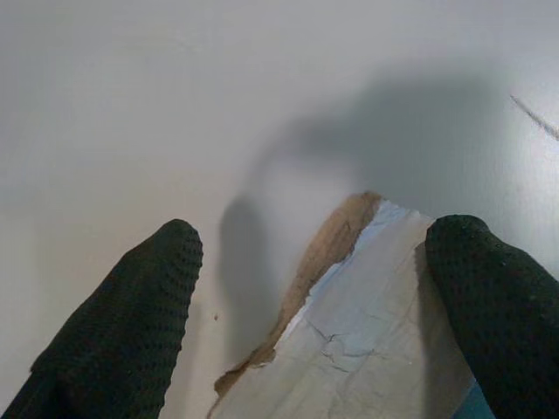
Estimate how far pixel <244, 309> lies from pixel <430, 264> in the physical scene. 5.9 cm
If you measured from the camera, would pixel <545, 401> or pixel <244, 309> be closer? pixel <545, 401>
Estimate depth: pixel <440, 270>. 8.5 cm
